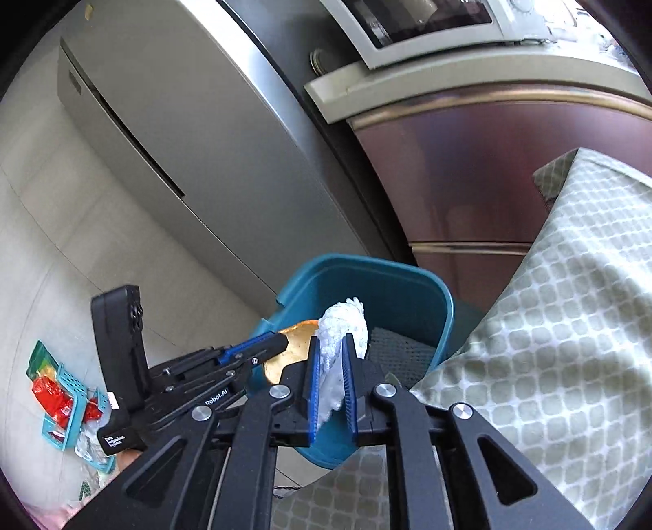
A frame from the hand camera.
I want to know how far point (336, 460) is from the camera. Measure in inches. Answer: 6.4 in
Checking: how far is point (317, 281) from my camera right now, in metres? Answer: 0.331 m
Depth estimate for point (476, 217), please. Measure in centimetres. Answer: 44.0 cm
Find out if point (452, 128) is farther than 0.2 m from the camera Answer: Yes
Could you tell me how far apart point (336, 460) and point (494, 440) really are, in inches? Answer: 6.1 in
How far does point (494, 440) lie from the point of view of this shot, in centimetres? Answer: 4.8 cm
